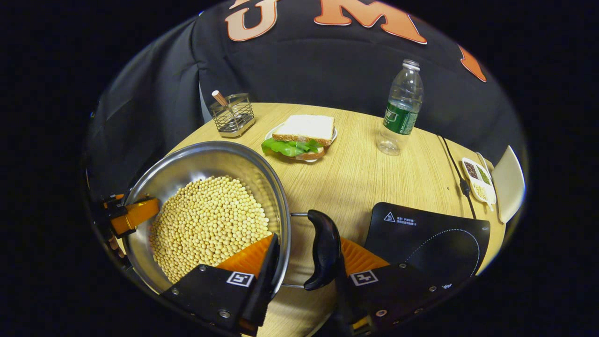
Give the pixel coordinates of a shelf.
I can't see the shelf here.

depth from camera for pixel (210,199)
8.6 inches.

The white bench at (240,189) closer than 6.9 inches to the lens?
I can't spot any white bench.

